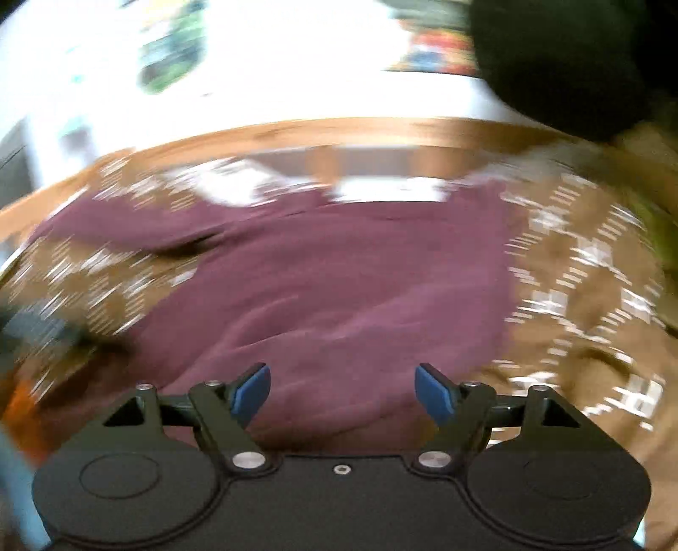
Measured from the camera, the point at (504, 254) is 28.7 centimetres away.
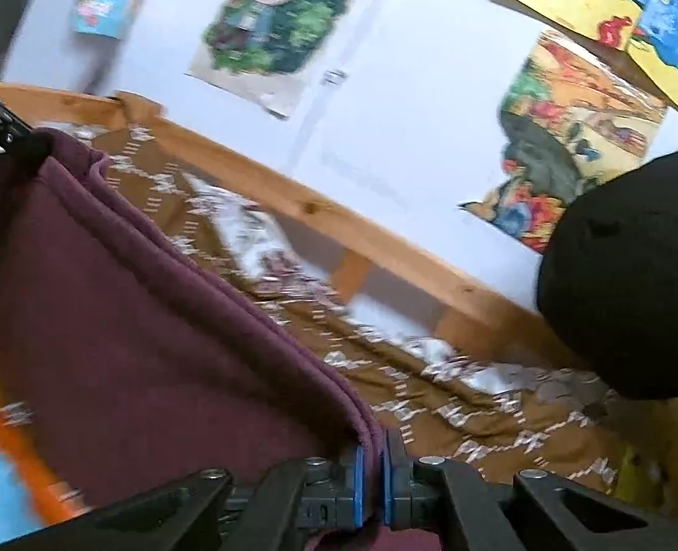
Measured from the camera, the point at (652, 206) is 40.0 centimetres away.
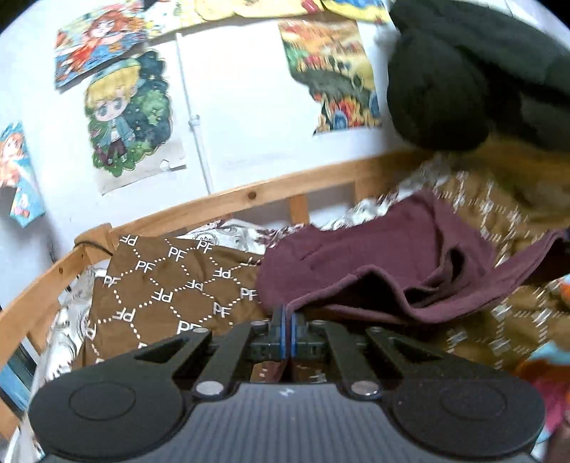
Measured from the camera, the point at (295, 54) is 59.3 centimetres away.
